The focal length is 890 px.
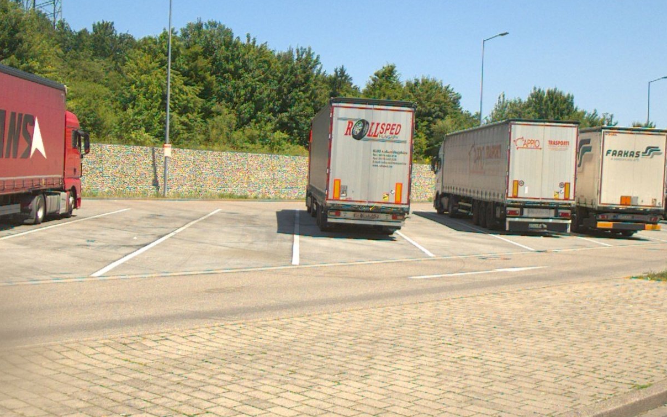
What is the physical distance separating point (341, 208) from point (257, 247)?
4956 mm

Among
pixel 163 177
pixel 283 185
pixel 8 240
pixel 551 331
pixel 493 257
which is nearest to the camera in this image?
pixel 551 331

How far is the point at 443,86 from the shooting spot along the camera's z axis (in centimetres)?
7420

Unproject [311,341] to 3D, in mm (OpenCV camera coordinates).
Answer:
(-208, 1176, 8307)

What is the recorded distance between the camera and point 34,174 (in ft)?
81.5

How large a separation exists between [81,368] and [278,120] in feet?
172

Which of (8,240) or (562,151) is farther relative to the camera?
(562,151)

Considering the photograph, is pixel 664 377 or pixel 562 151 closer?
pixel 664 377

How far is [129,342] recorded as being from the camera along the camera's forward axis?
25.6 feet

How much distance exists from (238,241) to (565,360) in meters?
16.5

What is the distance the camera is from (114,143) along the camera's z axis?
1881 inches

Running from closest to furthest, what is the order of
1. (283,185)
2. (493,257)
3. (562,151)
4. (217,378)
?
(217,378) < (493,257) < (562,151) < (283,185)

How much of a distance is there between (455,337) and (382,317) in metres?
1.33

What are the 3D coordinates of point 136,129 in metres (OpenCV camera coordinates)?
(-11.24, -4.26, 50.43)

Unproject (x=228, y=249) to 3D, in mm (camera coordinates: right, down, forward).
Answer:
(-2509, 944, 21325)

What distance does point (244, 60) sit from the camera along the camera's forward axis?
5719 centimetres

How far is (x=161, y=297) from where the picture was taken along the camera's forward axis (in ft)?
40.3

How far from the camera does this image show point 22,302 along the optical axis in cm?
1153

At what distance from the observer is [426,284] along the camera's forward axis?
14.9 metres

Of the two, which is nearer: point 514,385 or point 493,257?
point 514,385

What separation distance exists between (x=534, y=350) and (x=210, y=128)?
46920mm

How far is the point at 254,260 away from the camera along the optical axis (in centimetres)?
1921

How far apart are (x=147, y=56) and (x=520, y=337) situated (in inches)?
1939
